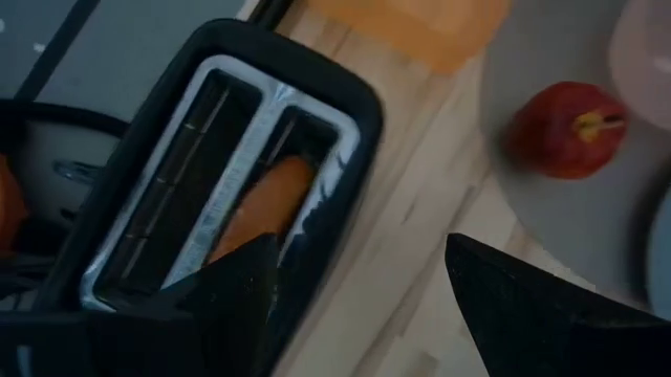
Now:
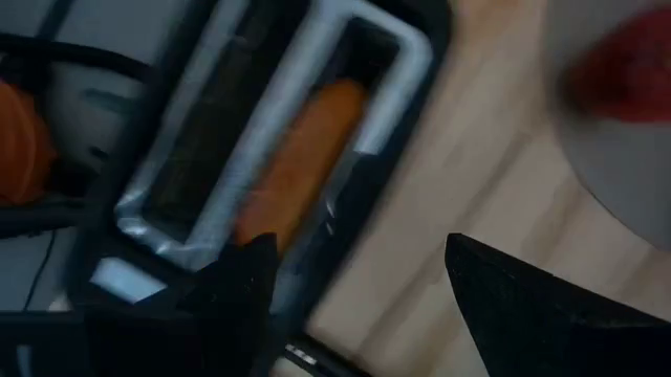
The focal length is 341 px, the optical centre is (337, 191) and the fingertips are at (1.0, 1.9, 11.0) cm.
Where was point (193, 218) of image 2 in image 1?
[155, 288]
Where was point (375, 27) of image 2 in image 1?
[315, 117]
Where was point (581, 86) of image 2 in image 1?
[515, 144]
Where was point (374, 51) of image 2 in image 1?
[315, 137]
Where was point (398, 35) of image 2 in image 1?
[334, 122]
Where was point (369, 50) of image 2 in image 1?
[311, 136]
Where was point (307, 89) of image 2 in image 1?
[257, 172]
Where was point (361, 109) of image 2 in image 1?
[306, 186]
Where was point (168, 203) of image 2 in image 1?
[128, 277]
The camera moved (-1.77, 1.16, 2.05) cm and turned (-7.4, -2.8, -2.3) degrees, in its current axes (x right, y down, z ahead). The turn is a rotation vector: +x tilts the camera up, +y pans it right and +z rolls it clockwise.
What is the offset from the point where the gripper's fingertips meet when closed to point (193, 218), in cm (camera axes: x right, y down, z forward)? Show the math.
Same point in image 1: (155, 288)
Lens distortion: small, but the shift is too small to rely on once the turn is undone
Depth: about 15.4 cm
Right of the camera = (x - centre x) * depth / focal length = (193 - 337) * 15.4 / 341 = -6.5 cm
Down from the camera = (y - centre y) * depth / focal length = (218 - 191) * 15.4 / 341 = 1.2 cm
From the fingertips = (right, down, depth) - fingertips = (-6.5, 1.2, 15.4) - (1.0, 1.9, 11.0) = (-7.5, -0.7, 4.4) cm
Would closing now pinch that exact spot? no
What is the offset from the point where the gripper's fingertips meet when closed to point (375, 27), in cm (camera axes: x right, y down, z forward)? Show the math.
Same point in image 1: (315, 117)
Lens distortion: small
With the camera's turn undone = (315, 117) rotated by (7.4, 2.8, 2.3) degrees = (335, 69)
Disparity in y = 69 - 27 = 42 px
Pixels from centre = 69 - 191 = -122 px
Depth = (focal length * move down - pixels from centre * move ahead) / disparity = (341 * 1.16 - (-122) * 2.05) / 42 = (395.56 - (-250.1)) / 42 = 645.66 / 42 = 15.4 cm
Right of the camera = (x - centre x) * depth / focal length = (375 - 337) * 15.4 / 341 = 1.7 cm
Down from the camera = (y - centre y) * depth / focal length = (27 - 191) * 15.4 / 341 = -7.4 cm
From the fingertips = (right, down, depth) - fingertips = (1.7, -7.4, 15.4) - (1.0, 1.9, 11.0) = (0.7, -9.3, 4.4) cm
Would closing now pinch that exact spot? no
